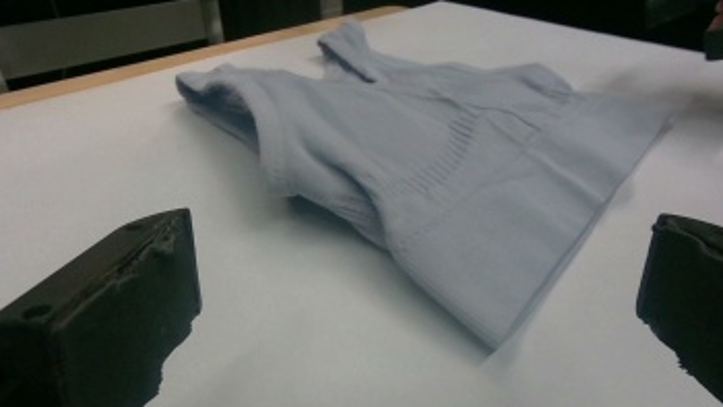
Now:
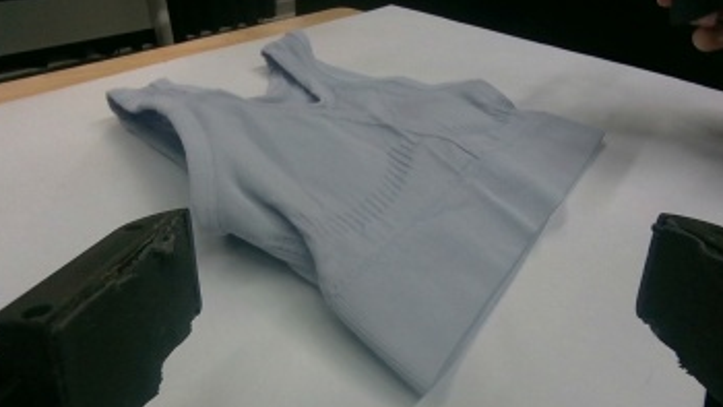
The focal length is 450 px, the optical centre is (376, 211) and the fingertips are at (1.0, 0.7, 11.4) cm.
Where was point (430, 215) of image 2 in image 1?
[493, 184]
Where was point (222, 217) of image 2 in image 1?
[290, 178]
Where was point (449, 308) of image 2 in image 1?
[517, 270]
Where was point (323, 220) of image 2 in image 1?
[388, 181]
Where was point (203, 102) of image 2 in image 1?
[268, 77]
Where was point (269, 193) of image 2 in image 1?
[336, 155]
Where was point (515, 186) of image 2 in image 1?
[580, 159]
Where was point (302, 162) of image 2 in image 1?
[365, 130]
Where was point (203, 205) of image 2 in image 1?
[272, 166]
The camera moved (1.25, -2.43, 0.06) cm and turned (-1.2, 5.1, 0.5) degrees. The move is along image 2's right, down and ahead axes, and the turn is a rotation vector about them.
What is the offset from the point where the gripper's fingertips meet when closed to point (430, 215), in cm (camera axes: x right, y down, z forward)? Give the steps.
In image 1: (493, 184)
Lens distortion: small
With the camera's turn undone = (493, 184) rotated by (1.2, -5.1, -0.5) degrees = (451, 174)
Disparity in y = 174 - 215 = -41 px
Pixels from centre = 174 - 211 = -37 px
Depth = (focal length · move down - pixels from centre · move ahead) / disparity = (450 · (-2.43) - (-37) · 0.06) / (-41) = (-1093.5 - (-2.22)) / (-41) = -1091.28 / (-41) = 26.6 cm
Right of the camera = (x - centre x) · depth / focal length = (430 - 376) · 26.6 / 450 = 3.2 cm
Down from the camera = (y - centre y) · depth / focal length = (215 - 211) · 26.6 / 450 = 0.2 cm
Offset = (right, down, depth) - fingertips = (3.2, 0.2, 26.6) - (1.0, 0.7, 11.4) = (2.2, -0.5, 15.2) cm
Would closing now pinch that exact spot? no
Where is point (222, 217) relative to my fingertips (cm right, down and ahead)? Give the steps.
In image 1: (290, 178)
Lens distortion: small
With the camera's turn undone = (290, 178) rotated by (1.2, -5.1, -0.5) degrees = (247, 169)
Disparity in y = 169 - 217 = -48 px
Pixels from centre = 169 - 211 = -42 px
Depth = (focal length · move down - pixels from centre · move ahead) / disparity = (450 · (-2.43) - (-42) · 0.06) / (-48) = (-1093.5 - (-2.52)) / (-48) = -1090.98 / (-48) = 22.7 cm
Right of the camera = (x - centre x) · depth / focal length = (222 - 376) · 22.7 / 450 = -7.8 cm
Down from the camera = (y - centre y) · depth / focal length = (217 - 211) · 22.7 / 450 = 0.3 cm
Offset = (right, down, depth) - fingertips = (-7.8, 0.3, 22.7) - (1.0, 0.7, 11.4) = (-8.8, -0.4, 11.3) cm
Would closing now pinch that exact spot? no
